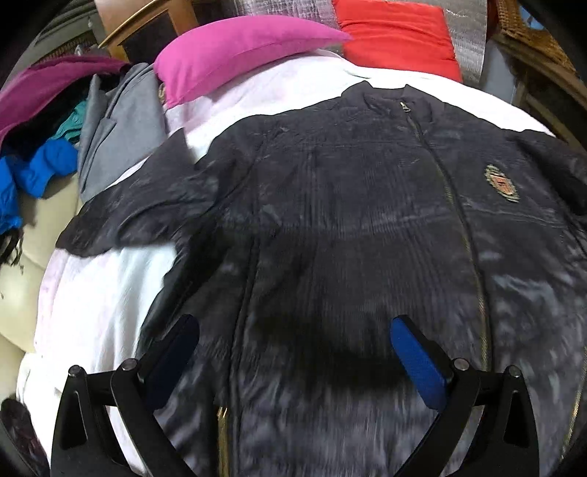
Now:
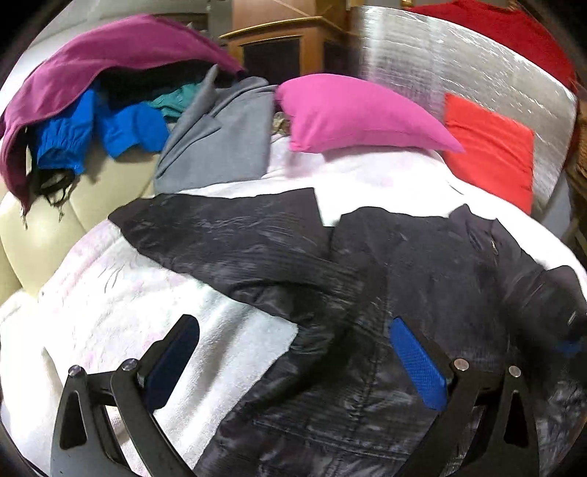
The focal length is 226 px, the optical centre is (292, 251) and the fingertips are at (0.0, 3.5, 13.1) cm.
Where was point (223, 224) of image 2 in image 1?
[124, 196]
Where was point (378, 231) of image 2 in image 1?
[253, 135]
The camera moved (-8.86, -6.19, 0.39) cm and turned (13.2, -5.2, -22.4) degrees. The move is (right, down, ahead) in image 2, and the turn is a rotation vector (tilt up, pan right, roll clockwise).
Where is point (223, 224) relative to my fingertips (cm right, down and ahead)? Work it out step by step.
Same point in image 1: (124, 196)
Lens distortion: too large to triangulate
Estimated depth ≈ 28.6 cm
Right of the camera ≈ -9.1 cm
Down from the camera ≈ -3.6 cm
From the fingertips = (right, down, depth) − fingertips = (-9.1, -3.6, 28.6) − (0.0, 3.5, 13.1) = (-9.1, -7.1, 15.5) cm
Between the fingers? no
